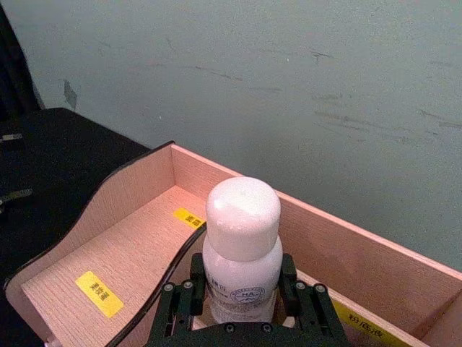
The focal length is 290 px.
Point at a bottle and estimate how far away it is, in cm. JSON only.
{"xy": [242, 247], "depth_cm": 12.0}
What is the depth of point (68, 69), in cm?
63.6
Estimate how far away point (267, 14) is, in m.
0.299
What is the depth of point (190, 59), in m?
0.397
